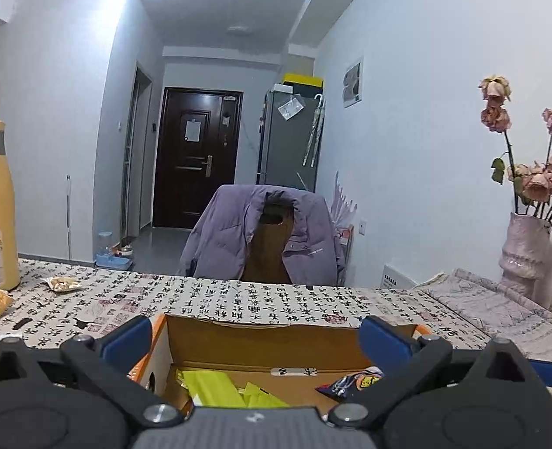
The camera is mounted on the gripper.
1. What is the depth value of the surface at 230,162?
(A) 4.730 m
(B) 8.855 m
A
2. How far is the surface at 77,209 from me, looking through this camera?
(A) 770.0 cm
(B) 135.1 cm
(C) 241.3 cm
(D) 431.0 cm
C
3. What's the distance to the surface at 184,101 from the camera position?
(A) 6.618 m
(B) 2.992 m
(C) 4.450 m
C
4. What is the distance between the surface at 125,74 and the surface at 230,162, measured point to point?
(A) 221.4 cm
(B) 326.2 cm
A
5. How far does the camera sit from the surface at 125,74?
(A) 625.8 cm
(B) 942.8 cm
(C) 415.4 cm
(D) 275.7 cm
D
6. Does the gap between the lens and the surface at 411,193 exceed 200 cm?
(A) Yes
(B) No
B
